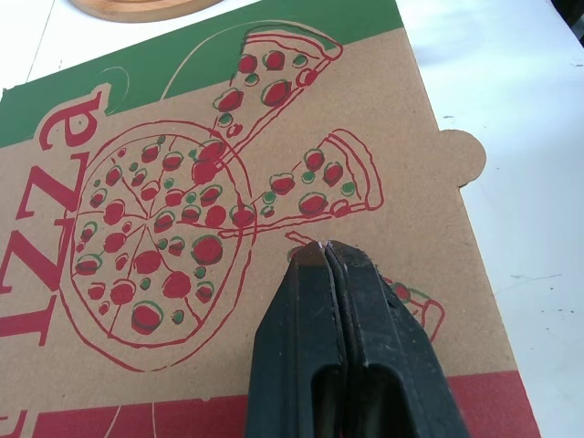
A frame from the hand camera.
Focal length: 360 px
Which is the closer of the two, point (568, 289) or point (191, 51)?
[A] point (191, 51)
[B] point (568, 289)
-> B
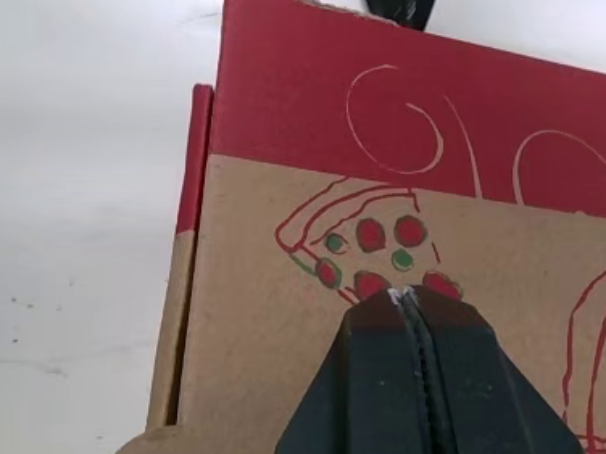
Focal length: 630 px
Which is the closer of the two, point (331, 398) or point (274, 255)?
[A] point (331, 398)
[B] point (274, 255)
-> A
